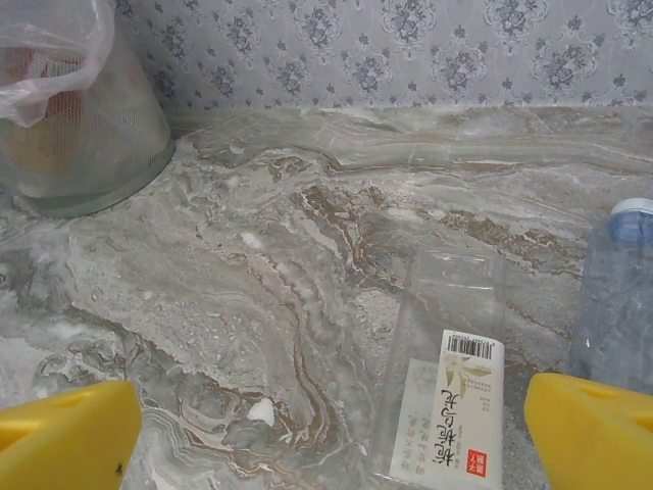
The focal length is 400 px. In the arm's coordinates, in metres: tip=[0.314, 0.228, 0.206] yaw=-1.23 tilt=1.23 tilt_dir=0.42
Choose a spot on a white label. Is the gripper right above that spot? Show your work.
White label: at (450, 436)
Spot straight below the gripper: below the picture
Gap right in the picture ~ 0.034 m
Gap up in the picture ~ 0.035 m
Picture right, in the arm's axes = (cos(yaw), sin(yaw)) = (cos(-1.23), sin(-1.23)) = (0.334, -0.942)
Picture up, in the arm's axes = (-sin(yaw), cos(yaw)) = (0.942, 0.334)
Move = gap right * picture right + gap up * picture up = 0.034 * (0.334, -0.942) + 0.035 * (0.942, 0.334) = (0.044, -0.020) m
New position = tip + move = (0.314, 0.228) + (0.044, -0.020) = (0.358, 0.208) m
Length of the move = sqrt(0.044**2 + (-0.020)**2) = 0.048 m
Lined up (within 0.02 m)? 0.048 >= 0.02, so no
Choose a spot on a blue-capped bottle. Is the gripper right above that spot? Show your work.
Blue-capped bottle: at (610, 352)
Spot straight below the gripper: below the picture
Gap right in the picture ~ 0.152 m
Gap up in the picture ~ 0.095 m
Picture right, in the arm's axes = (cos(yaw), sin(yaw)) = (cos(-1.23), sin(-1.23)) = (0.334, -0.942)
Picture up, in the arm's axes = (-sin(yaw), cos(yaw)) = (0.942, 0.334)
Move = gap right * picture right + gap up * picture up = 0.152 * (0.334, -0.942) + 0.095 * (0.942, 0.334) = (0.140, -0.111) m
New position = tip + move = (0.314, 0.228) + (0.140, -0.111) = (0.454, 0.117) m
Length of the move = sqrt(0.140**2 + (-0.111)**2) = 0.179 m
Lined up (within 0.02 m)? 0.179 >= 0.02, so no
